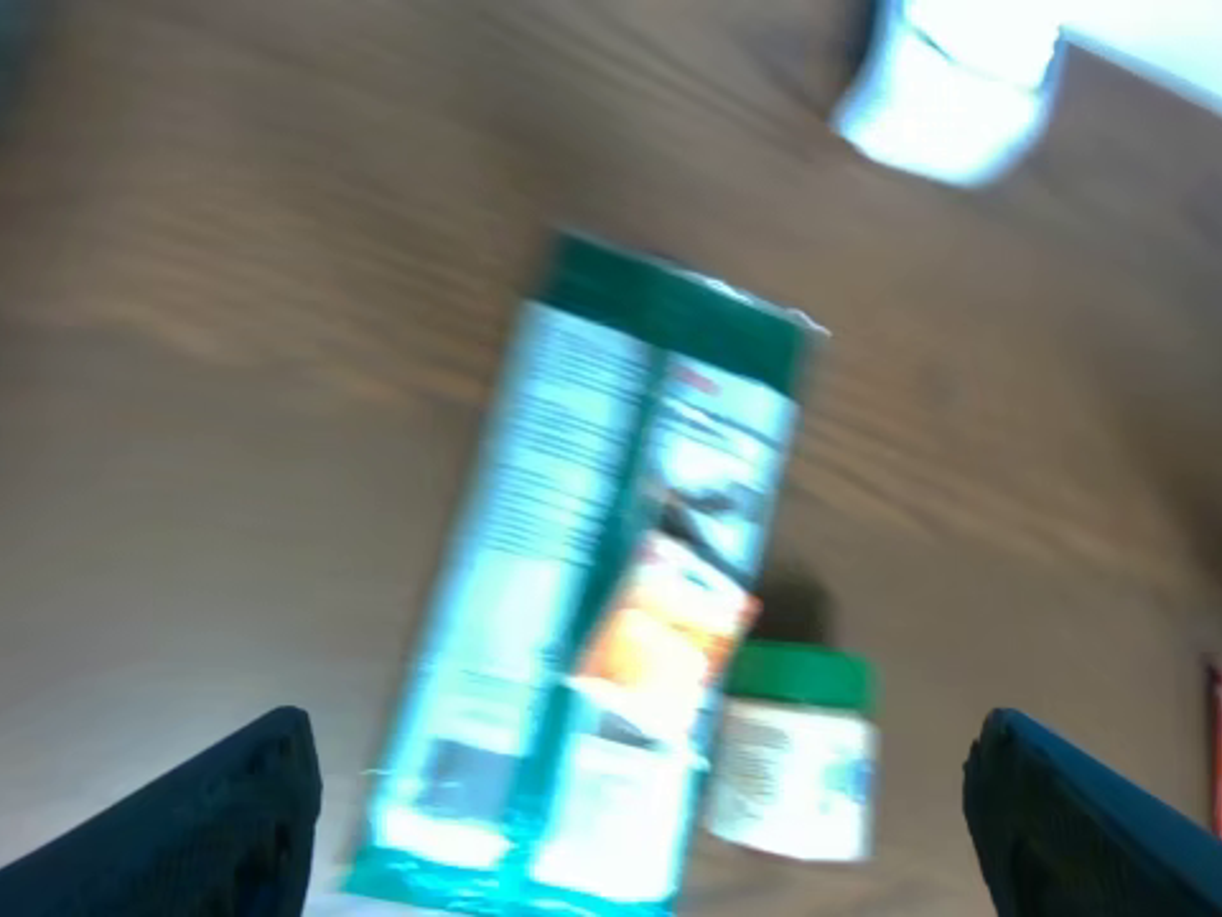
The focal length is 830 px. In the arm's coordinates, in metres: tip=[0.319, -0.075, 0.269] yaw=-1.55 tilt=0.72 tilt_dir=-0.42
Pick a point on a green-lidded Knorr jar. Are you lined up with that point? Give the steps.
Green-lidded Knorr jar: pixel (790, 778)
Going straight down, the gripper lands at: (417, 653)
Error right in the image ≈ 0.143 m
Error up in the image ≈ -0.047 m
Image right, in the arm's axes = (cos(yaw), sin(yaw)) = (cos(-1.55), sin(-1.55)) = (0.021, -1.000)
Image up, in the arm's axes = (-sin(yaw), cos(yaw)) = (1.000, 0.021)
Move = error right × image right + error up × image up = 0.143 × (0.021, -1.000) + (-0.047) × (1.000, 0.021) = (-0.044, -0.144) m
Target = tip + move = (0.319, -0.075) + (-0.044, -0.144) = (0.275, -0.219) m
Length of the move = √((-0.044)² + (-0.144)²) = 0.151 m
Lined up (within 0.02 m)? 0.151 ≥ 0.02, so no
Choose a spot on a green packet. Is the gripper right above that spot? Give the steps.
Green packet: pixel (530, 806)
Going straight down, the gripper lands at: (417, 653)
Error right in the image ≈ 0.049 m
Error up in the image ≈ -0.062 m
Image right, in the arm's axes = (cos(yaw), sin(yaw)) = (cos(-1.55), sin(-1.55)) = (0.021, -1.000)
Image up, in the arm's axes = (-sin(yaw), cos(yaw)) = (1.000, 0.021)
Move = error right × image right + error up × image up = 0.049 × (0.021, -1.000) + (-0.062) × (1.000, 0.021) = (-0.061, -0.050) m
Target = tip + move = (0.319, -0.075) + (-0.061, -0.050) = (0.258, -0.125) m
Length of the move = √((-0.061)² + (-0.050)²) = 0.079 m
Lined up (within 0.02 m)? 0.079 ≥ 0.02, so no
